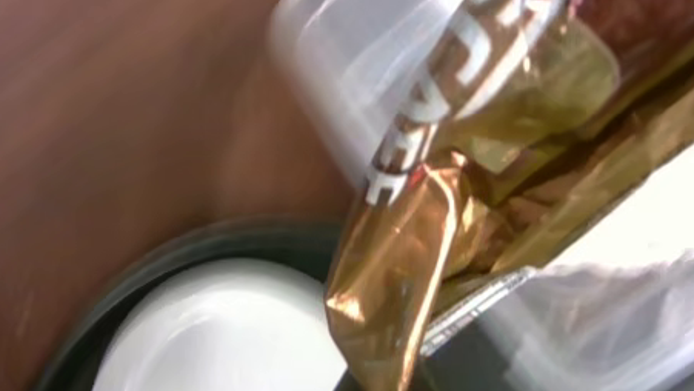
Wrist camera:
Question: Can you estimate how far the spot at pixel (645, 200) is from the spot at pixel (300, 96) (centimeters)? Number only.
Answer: 20.1

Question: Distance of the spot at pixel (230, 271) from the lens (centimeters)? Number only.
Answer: 28.8

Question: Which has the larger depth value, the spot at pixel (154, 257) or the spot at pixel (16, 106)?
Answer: spot at pixel (16, 106)

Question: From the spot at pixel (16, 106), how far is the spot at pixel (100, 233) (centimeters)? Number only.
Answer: 12.9

